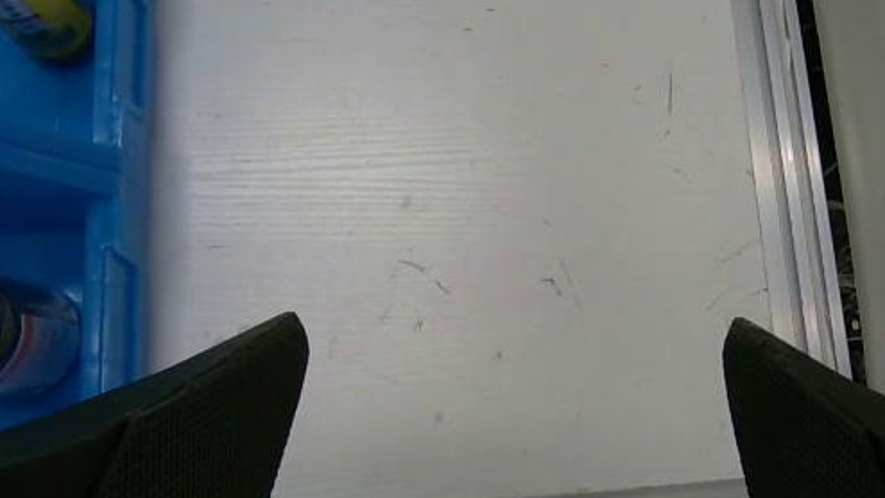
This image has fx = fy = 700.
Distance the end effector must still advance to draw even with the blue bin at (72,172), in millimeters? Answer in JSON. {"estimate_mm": 154}
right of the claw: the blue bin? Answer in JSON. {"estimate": false}
